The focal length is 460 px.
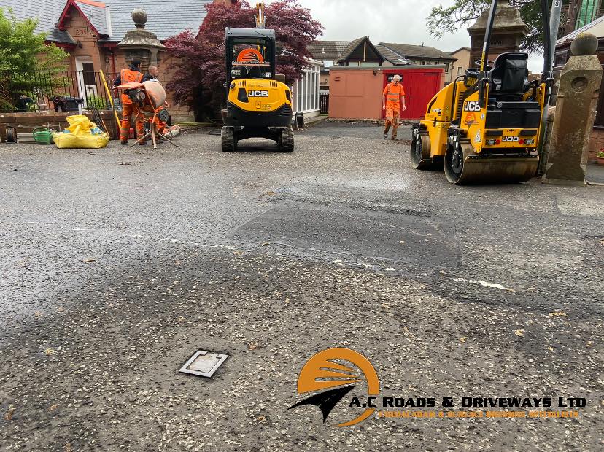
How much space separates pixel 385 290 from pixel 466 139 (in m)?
4.82

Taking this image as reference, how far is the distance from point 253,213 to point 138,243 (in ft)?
5.04

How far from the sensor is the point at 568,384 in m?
2.44

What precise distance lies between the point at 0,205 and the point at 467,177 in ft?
22.4

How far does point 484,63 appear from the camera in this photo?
6887 millimetres

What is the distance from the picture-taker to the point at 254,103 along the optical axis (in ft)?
35.8

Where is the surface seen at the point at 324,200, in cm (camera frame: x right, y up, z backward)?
(32, 36, -638)

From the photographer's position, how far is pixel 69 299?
131 inches

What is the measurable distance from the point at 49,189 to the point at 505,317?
665cm

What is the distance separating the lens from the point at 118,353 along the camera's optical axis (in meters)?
2.69

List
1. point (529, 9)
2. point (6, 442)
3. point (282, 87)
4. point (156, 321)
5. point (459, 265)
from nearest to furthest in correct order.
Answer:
1. point (6, 442)
2. point (156, 321)
3. point (459, 265)
4. point (282, 87)
5. point (529, 9)

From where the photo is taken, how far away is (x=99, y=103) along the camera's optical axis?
15344mm

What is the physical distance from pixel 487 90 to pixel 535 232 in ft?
9.12

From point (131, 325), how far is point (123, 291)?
58cm

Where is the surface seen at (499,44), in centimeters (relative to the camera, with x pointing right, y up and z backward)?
(551, 508, -1271)

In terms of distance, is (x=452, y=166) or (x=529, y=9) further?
(x=529, y=9)

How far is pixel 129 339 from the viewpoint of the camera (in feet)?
9.27

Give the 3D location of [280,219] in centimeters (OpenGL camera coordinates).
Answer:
(-25, 8, -539)

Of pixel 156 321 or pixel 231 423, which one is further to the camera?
pixel 156 321

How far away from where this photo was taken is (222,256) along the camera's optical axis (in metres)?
4.20

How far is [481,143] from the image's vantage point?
7047mm

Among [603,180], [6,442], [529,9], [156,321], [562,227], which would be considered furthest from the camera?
[529,9]

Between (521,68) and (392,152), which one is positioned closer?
(521,68)
